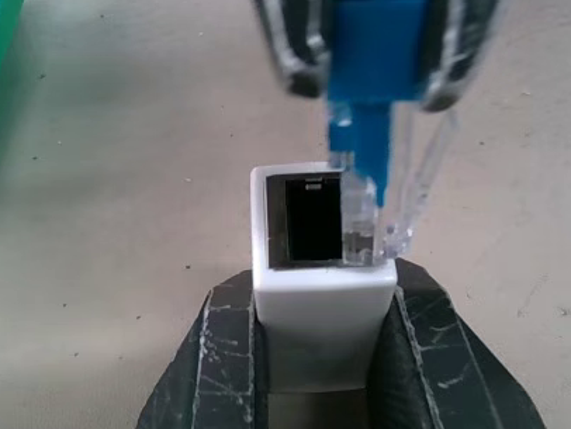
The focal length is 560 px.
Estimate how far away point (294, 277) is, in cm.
7.3
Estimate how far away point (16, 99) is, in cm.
15.1
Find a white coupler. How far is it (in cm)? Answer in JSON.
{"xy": [321, 282], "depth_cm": 7.3}
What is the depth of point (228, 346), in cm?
7.0
